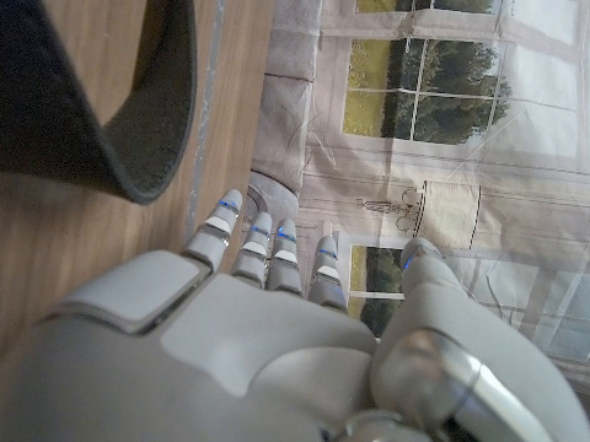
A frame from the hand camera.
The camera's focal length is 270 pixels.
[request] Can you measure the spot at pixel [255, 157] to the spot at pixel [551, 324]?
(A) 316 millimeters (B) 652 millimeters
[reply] B
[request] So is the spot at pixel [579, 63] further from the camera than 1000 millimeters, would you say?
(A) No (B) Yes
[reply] A
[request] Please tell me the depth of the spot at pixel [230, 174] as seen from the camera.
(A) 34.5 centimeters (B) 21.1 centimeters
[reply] A
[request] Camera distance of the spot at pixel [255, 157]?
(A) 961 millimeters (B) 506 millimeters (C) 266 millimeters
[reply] B
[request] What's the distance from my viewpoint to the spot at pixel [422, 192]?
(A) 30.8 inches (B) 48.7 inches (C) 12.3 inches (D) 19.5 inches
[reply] D
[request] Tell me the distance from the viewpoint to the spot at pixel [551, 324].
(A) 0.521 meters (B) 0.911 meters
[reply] A
